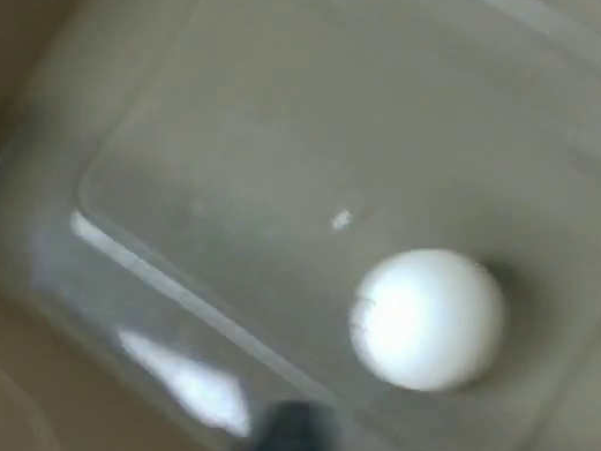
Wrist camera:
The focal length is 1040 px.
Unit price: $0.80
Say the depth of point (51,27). 39.3 centimeters.
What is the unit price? The unit price is $0.80.
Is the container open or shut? The container is open at the top.
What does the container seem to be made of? Translucent or shiny plastic
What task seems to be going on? Picking up a round white object
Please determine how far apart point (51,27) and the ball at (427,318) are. 18.6 centimeters.
